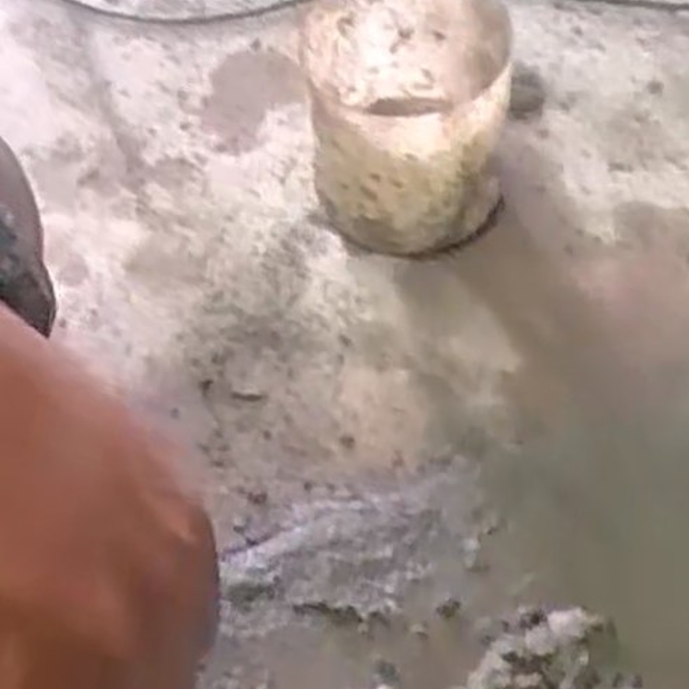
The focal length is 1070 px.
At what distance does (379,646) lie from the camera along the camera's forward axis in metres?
0.659

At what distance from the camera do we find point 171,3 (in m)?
1.067

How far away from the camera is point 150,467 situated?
0.241 m

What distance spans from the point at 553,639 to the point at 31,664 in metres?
0.452

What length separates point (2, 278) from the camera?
0.273 m

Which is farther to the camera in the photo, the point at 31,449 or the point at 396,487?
the point at 396,487

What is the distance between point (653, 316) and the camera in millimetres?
803

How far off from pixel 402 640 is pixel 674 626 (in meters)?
0.166

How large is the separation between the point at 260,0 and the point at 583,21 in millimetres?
326

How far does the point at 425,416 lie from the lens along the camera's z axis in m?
0.775

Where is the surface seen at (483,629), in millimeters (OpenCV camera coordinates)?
(84, 170, 653)

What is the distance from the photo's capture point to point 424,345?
816 mm

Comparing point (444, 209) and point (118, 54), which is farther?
point (118, 54)

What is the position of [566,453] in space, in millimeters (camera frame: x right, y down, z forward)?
(152, 75, 731)

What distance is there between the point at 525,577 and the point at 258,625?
168 mm

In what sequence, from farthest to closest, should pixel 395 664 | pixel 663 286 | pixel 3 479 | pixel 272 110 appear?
pixel 272 110
pixel 663 286
pixel 395 664
pixel 3 479

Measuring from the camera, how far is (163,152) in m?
0.938

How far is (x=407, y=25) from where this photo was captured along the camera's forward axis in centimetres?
81.8

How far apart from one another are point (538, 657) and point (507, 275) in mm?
335

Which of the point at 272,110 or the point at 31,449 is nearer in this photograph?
the point at 31,449

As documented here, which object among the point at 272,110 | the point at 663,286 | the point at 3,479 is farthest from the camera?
the point at 272,110

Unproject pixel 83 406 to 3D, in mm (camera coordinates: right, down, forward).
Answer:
(-57, 13, 241)

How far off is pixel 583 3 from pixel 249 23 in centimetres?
32.6
